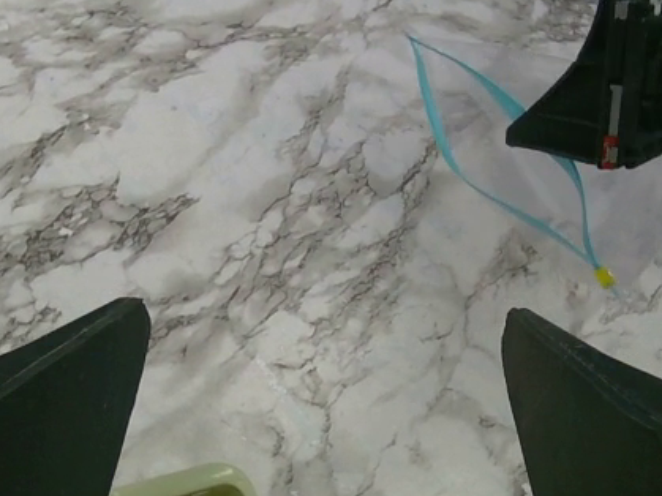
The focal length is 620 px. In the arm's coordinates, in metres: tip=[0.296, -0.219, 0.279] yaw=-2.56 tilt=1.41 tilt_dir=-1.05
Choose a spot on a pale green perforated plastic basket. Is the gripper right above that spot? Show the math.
Pale green perforated plastic basket: at (217, 492)
Spot straight below the gripper: (217, 463)
Error right in the picture ≈ 0.002 m
Error up in the picture ≈ -0.011 m
Picture right, in the arm's axes = (cos(yaw), sin(yaw)) = (cos(-2.56), sin(-2.56)) = (-0.836, -0.549)
Picture up, in the arm's axes = (-sin(yaw), cos(yaw)) = (0.549, -0.836)
Move = error right × picture right + error up × picture up = 0.002 × (-0.836, -0.549) + (-0.011) × (0.549, -0.836) = (-0.008, 0.008) m
New position = tip + move = (0.296, -0.219) + (-0.008, 0.008) = (0.288, -0.211) m
Length of the move = √((-0.008)² + 0.008²) = 0.011 m
Lined up (within 0.02 m)? 0.011 < 0.02, so yes
